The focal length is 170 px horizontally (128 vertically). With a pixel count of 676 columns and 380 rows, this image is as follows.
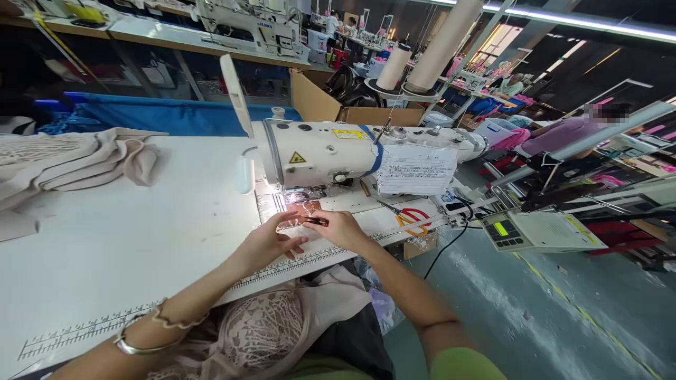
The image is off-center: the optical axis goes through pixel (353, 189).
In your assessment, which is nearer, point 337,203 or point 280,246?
point 280,246

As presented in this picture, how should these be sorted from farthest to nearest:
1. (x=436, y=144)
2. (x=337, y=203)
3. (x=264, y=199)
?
(x=337, y=203) > (x=264, y=199) > (x=436, y=144)

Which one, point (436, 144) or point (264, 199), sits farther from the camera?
point (264, 199)

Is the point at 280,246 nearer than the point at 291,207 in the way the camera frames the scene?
Yes

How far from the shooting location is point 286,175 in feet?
0.725

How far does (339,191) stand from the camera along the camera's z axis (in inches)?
18.34

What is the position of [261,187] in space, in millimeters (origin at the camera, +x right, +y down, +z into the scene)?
(-227, -8, 409)

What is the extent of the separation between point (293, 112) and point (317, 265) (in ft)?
2.570

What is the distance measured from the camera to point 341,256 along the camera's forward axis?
0.354 m

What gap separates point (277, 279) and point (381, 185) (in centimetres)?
29.0

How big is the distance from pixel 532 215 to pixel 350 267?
0.474 metres

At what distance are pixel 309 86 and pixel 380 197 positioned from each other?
532 millimetres

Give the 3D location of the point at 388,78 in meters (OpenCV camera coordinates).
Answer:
(0.091, -0.390, 0.435)

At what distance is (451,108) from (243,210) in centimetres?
407.3

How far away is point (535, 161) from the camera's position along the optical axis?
428 millimetres

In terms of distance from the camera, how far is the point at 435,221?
1.551 ft

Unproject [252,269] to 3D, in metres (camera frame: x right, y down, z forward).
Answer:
(-0.134, 0.141, 0.221)

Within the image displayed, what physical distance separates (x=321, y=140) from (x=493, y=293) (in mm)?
1794

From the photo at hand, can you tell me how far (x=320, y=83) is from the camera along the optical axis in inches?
24.95

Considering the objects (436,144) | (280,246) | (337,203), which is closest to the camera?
(280,246)

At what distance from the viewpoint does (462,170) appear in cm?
250.2

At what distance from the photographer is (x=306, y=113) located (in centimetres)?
62.3

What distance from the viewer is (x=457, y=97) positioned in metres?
2.815
